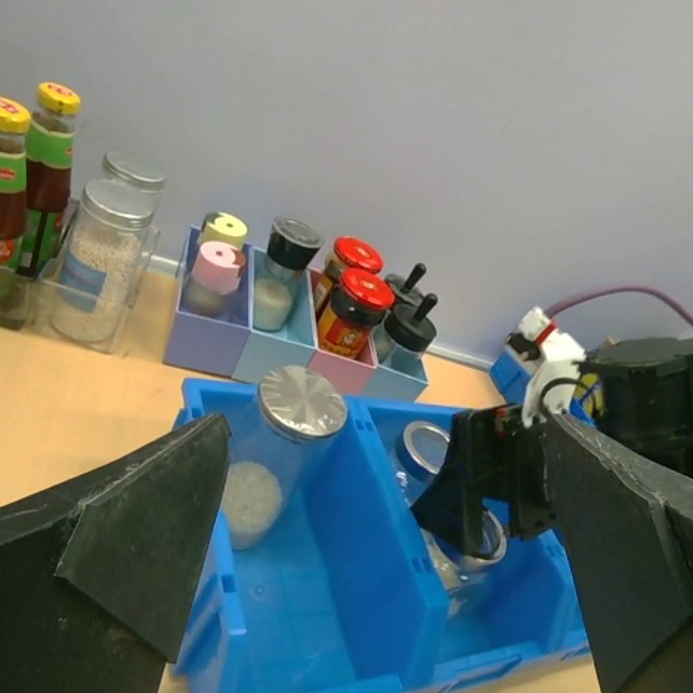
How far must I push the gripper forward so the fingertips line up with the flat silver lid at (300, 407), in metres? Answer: 0.153 m
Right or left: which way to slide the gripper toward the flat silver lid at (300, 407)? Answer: left
